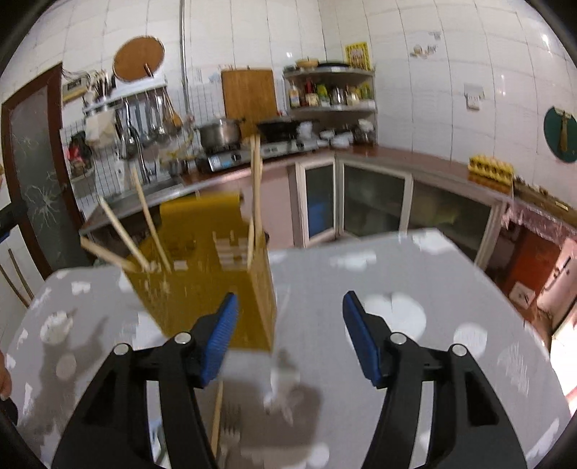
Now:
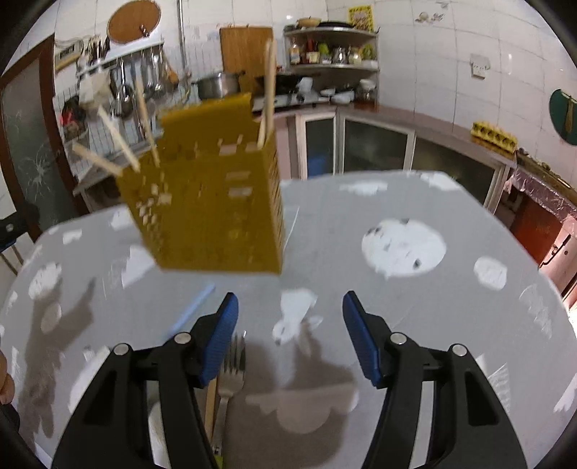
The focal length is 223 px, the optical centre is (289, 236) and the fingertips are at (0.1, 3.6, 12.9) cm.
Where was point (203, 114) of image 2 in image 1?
[200, 210]
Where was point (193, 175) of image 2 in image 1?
[192, 283]
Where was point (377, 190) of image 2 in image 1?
[366, 262]
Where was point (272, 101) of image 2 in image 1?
[258, 201]
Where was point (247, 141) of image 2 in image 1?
[238, 237]
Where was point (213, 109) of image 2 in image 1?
[208, 206]
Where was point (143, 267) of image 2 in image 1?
[151, 335]
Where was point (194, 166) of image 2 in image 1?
[192, 278]
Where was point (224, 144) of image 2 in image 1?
[218, 238]
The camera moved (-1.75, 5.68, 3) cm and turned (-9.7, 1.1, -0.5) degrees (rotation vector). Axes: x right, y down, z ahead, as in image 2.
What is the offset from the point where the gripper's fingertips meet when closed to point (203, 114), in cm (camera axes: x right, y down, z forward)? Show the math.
Match in image 1: (200, 210)
Lens distortion: too large to triangulate
Depth ≈ 19.3 cm
Right of the camera ≈ -8.9 cm
Down from the camera ≈ -12.7 cm
Offset = (right, down, depth) − fingertips = (-8.9, -12.7, 19.3) − (0.1, 3.6, 12.9) = (-9.0, -16.3, 6.4) cm
Between the fingers? no
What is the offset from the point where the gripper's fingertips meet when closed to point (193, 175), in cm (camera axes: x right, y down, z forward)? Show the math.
Match in image 1: (192, 283)
Lens distortion: too large to triangulate
Depth ≈ 15.9 cm
Right of the camera ≈ -7.5 cm
Down from the camera ≈ -4.9 cm
Offset = (right, down, depth) − fingertips = (-7.5, -4.9, 15.9) − (0.1, 3.6, 12.9) = (-7.6, -8.5, 3.0) cm
Between the fingers? no
